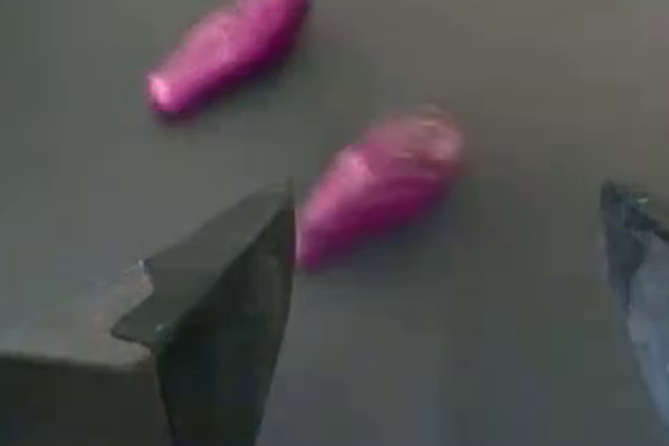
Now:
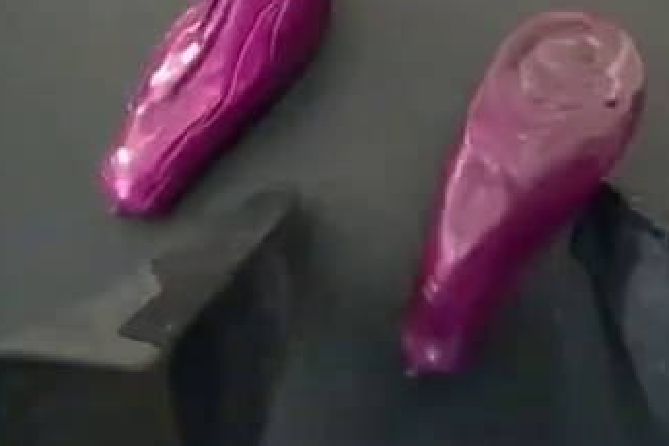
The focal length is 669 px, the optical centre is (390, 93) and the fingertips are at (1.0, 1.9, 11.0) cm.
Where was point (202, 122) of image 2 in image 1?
[215, 71]
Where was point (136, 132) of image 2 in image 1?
[177, 69]
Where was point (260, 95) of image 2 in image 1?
[246, 66]
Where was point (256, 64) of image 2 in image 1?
[253, 48]
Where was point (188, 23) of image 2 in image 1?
[218, 15]
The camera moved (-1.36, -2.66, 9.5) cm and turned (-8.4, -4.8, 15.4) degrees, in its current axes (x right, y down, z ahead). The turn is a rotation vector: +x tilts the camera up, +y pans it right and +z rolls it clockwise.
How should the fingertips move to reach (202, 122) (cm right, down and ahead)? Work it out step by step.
Match in image 1: (215, 71)
Lens distortion: small
Without the rotation = (215, 71) rotated by (8.4, 4.8, -15.4) degrees = (259, 14)
Disparity in y = 14 - 122 = -108 px
Pixels from centre = 14 - 93 = -79 px
Depth = (focal length * move down - pixels from centre * move ahead) / disparity = (669 * (-2.66) - (-79) * 9.5) / (-108) = (-1779.54 - (-750.5)) / (-108) = -1029.04 / (-108) = 9.5 cm
Right of the camera = (x - centre x) * depth / focal length = (202 - 390) * 9.5 / 669 = -2.7 cm
Down from the camera = (y - centre y) * depth / focal length = (122 - 93) * 9.5 / 669 = 0.4 cm
Offset = (right, down, depth) - fingertips = (-2.7, 0.4, 9.5) - (1.0, 1.9, 11.0) = (-3.7, -1.5, -1.5) cm
Between the fingers? no
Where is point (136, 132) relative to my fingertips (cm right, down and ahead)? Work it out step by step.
Match in image 1: (177, 69)
Lens distortion: small
Without the rotation = (177, 69) rotated by (8.4, 4.8, -15.4) degrees = (223, 22)
Disparity in y = 22 - 132 = -110 px
Pixels from centre = 22 - 93 = -71 px
Depth = (focal length * move down - pixels from centre * move ahead) / disparity = (669 * (-2.66) - (-71) * 9.5) / (-110) = (-1779.54 - (-674.5)) / (-110) = -1105.04 / (-110) = 10.0 cm
Right of the camera = (x - centre x) * depth / focal length = (136 - 390) * 10.0 / 669 = -3.8 cm
Down from the camera = (y - centre y) * depth / focal length = (132 - 93) * 10.0 / 669 = 0.6 cm
Offset = (right, down, depth) - fingertips = (-3.8, 0.6, 10.0) - (1.0, 1.9, 11.0) = (-4.8, -1.3, -1.0) cm
Between the fingers? maybe
